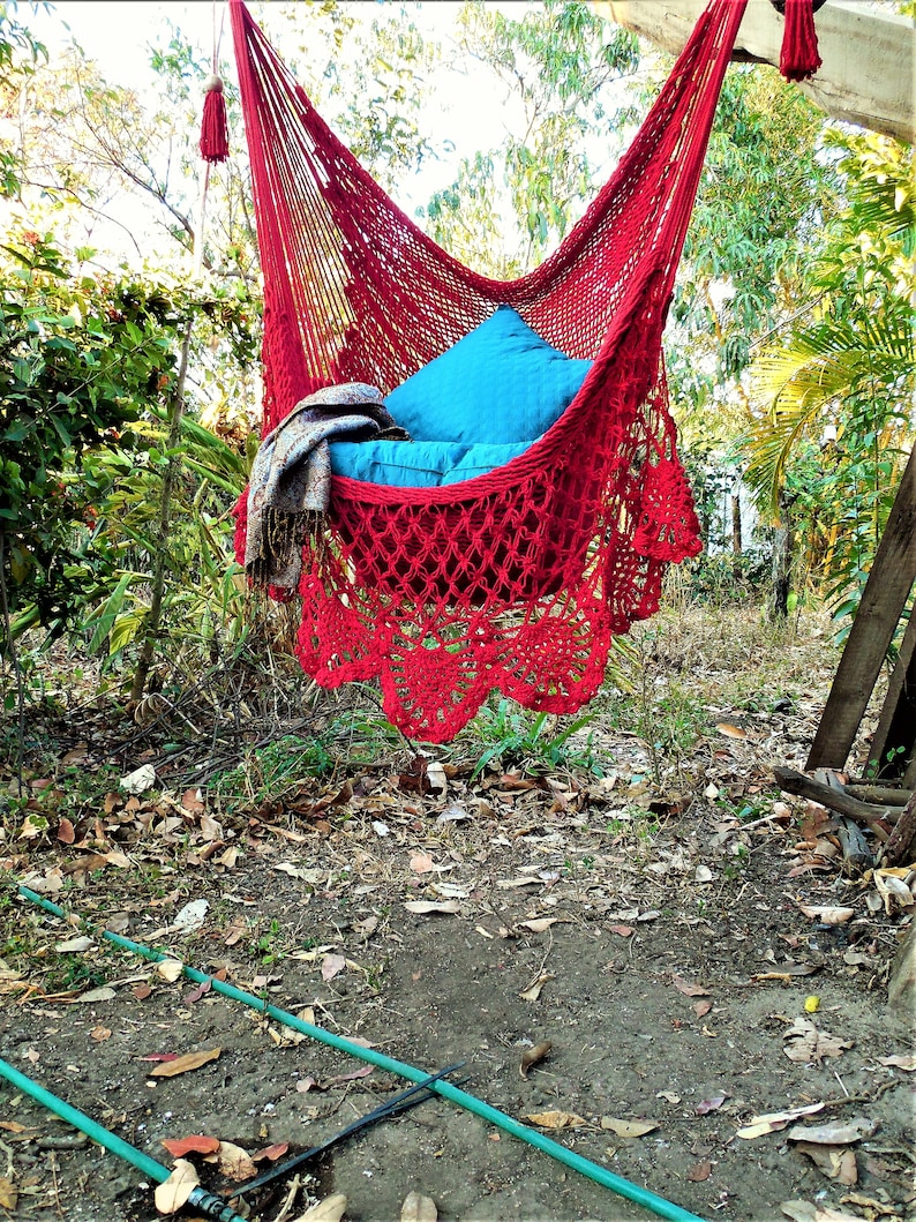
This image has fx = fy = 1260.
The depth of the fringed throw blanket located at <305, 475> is 2553 mm.
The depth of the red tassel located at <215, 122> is 2923 mm.
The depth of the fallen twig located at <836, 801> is 2991 mm.
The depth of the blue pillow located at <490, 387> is 2903 mm.
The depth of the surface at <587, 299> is 3027 mm.
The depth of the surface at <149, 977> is 2599 mm.
